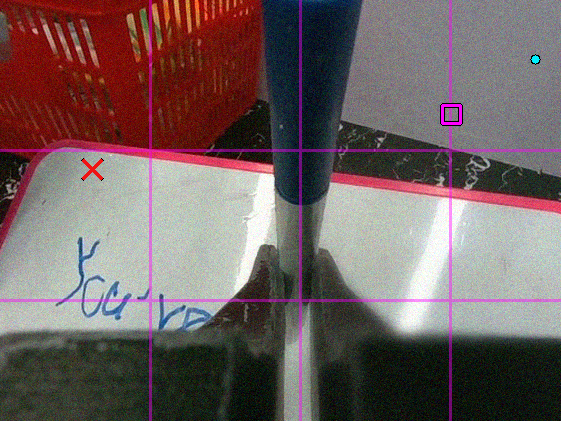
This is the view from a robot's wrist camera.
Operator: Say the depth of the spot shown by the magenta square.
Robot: 55.5 centimeters
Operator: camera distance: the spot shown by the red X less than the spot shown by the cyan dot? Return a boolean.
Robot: true
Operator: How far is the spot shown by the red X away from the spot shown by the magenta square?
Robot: 44.6 centimeters
